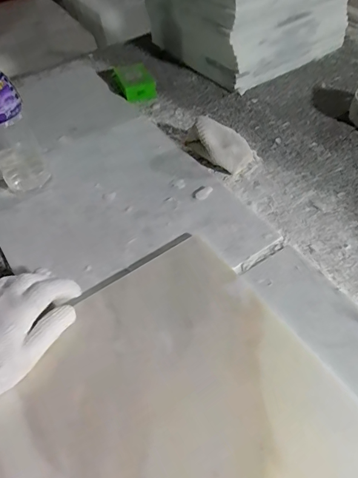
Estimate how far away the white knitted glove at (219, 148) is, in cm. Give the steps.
Endpoints: (192, 125), (250, 163)
True size ~ 10.6 cm
Size in pixels = sqrt((250 - 192)**2 + (163 - 125)**2) = 69 px
Focal length ~ 400 px
Distance = focal length * true size / size in pixels = 400 * 10.6 / 69 = 61.4 cm
